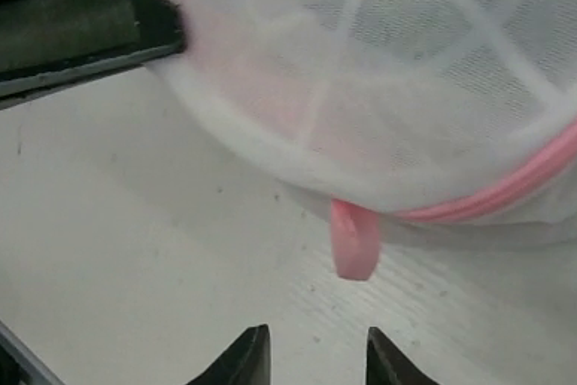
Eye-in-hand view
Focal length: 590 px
Q: Is the laundry bag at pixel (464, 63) positioned less than 4 centimeters from the arm's fingertips?
A: no
